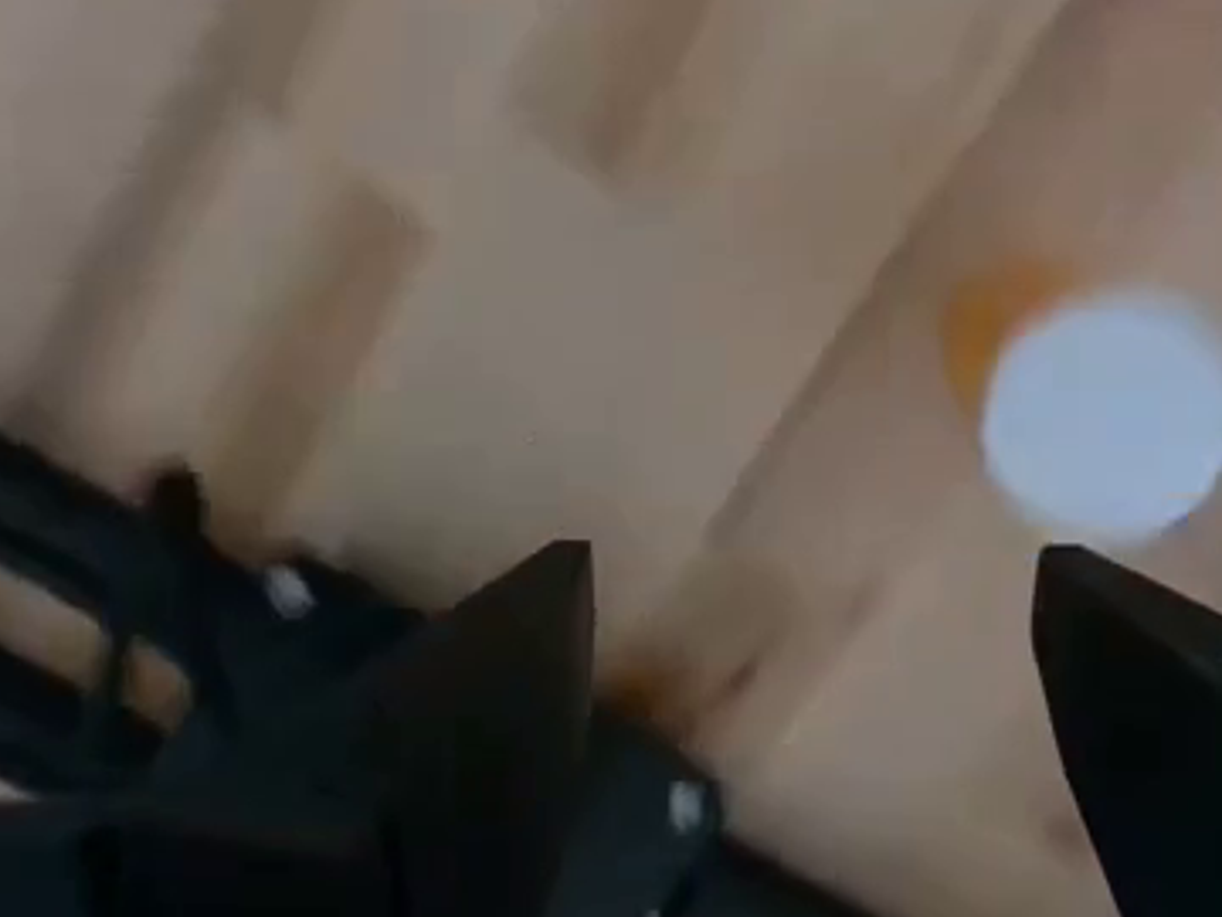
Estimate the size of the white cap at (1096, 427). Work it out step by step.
Actual span ≈ 4.6 cm
Endpoints: (1010, 501), (1214, 328)
Apparent span = √((1214 - 1010)² + (501 - 328)²) = 267 px
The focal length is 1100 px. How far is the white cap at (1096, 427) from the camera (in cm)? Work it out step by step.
Distance from the camera = focal length × actual span / apparent span = 1100 × 4.6 / 267 = 19.0 cm
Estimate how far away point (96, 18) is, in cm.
23.9
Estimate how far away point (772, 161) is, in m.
0.247
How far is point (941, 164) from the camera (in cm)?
24.6
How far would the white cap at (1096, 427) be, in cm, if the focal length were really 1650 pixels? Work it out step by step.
Distance from the camera = focal length × actual span / apparent span = 1650 × 4.6 / 267 = 28.4 cm
